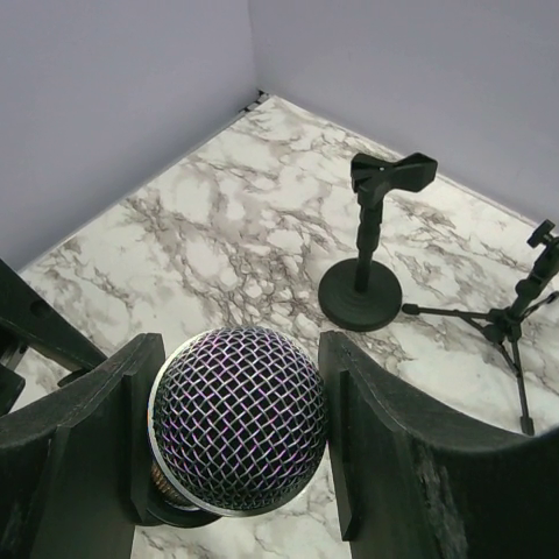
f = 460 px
For the slowest grab of the black round-base stand at (370, 309), should the gripper parked at the right or left edge of the picture be used? Answer in JSON.
Answer:
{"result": "left"}
Counting pixel columns from the left edge, does the black round-base stand at (370, 309) come before the middle column? Answer in JSON.
Answer:
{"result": "no"}
